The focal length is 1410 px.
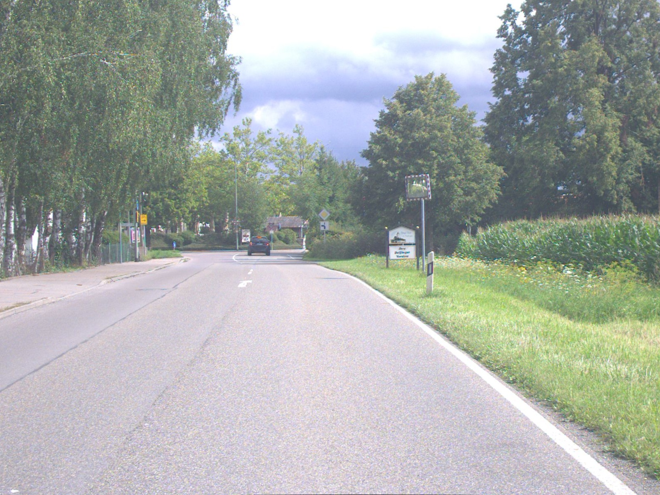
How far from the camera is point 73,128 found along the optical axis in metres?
40.4

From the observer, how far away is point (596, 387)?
12.2 m

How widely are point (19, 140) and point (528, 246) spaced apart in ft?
65.3

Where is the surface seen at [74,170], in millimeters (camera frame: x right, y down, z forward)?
(-7471, -2238, 41402)

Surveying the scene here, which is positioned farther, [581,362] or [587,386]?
[581,362]

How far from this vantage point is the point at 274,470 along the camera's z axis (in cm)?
875

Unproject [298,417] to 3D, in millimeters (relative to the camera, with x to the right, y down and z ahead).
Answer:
(-248, 1318, 11049)

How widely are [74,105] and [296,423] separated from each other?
30.9 metres

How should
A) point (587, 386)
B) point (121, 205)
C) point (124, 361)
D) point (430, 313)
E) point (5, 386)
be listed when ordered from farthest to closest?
1. point (121, 205)
2. point (430, 313)
3. point (124, 361)
4. point (5, 386)
5. point (587, 386)

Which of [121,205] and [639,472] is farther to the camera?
[121,205]

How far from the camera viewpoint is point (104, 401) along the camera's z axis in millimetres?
12064

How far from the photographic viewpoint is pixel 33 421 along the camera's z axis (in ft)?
35.7

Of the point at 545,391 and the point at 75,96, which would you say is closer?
the point at 545,391

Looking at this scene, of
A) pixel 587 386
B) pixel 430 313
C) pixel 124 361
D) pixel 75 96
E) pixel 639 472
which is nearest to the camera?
pixel 639 472

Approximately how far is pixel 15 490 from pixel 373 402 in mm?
4386

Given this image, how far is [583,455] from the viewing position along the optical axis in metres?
9.35

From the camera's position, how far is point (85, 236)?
5952cm

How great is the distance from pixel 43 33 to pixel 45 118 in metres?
3.75

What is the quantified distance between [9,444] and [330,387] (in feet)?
12.9

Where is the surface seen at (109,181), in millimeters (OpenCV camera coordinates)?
(-7797, -2331, 50091)

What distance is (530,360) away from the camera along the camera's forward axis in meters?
14.6

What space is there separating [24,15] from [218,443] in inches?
1172

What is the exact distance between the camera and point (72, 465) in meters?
8.94
